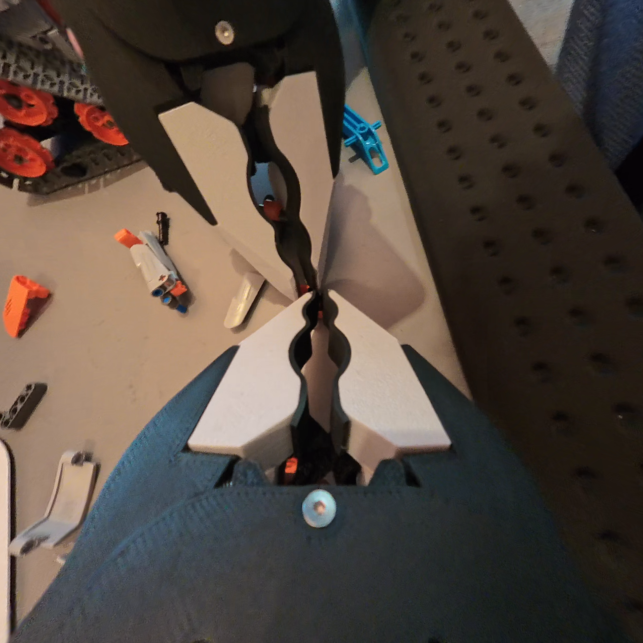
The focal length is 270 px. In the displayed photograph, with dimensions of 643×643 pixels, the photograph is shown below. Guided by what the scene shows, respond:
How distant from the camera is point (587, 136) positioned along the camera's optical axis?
149 mm

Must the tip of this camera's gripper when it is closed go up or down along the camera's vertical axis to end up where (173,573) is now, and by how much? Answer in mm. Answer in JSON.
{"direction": "down", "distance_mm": 55}

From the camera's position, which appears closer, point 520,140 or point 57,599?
point 57,599

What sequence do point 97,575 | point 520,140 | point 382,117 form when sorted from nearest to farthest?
point 97,575
point 520,140
point 382,117

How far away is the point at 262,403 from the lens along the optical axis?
0.074 m

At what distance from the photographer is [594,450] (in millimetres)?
111

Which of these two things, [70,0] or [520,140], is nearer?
[70,0]

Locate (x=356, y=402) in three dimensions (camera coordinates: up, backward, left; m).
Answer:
(-0.022, -0.074, -0.010)

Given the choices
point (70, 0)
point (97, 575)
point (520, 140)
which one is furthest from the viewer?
point (520, 140)

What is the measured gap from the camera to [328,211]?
137mm

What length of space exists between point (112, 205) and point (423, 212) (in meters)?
0.239

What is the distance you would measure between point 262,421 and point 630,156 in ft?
0.707

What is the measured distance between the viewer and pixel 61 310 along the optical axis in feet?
0.647

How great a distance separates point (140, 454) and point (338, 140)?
138mm

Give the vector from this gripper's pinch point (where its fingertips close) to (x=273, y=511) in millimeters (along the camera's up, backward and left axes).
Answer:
(-50, 103, 9)

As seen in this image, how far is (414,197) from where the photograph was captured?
0.170 meters

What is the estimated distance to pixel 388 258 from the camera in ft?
0.558

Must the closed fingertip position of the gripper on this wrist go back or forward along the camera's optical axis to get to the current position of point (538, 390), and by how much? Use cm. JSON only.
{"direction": "back", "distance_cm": 3.2}

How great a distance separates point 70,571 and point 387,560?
0.053 meters

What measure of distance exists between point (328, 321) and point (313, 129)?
84 mm

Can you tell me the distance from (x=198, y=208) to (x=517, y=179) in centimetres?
16.6

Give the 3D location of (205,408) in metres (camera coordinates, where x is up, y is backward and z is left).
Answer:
(-0.023, -0.072, 0.031)

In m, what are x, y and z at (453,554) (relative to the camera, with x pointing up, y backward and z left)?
(-0.038, -0.044, -0.021)

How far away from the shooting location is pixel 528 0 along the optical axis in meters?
0.201

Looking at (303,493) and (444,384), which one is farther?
(444,384)

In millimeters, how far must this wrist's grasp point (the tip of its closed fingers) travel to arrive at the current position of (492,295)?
87

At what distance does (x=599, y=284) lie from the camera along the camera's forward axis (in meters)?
0.127
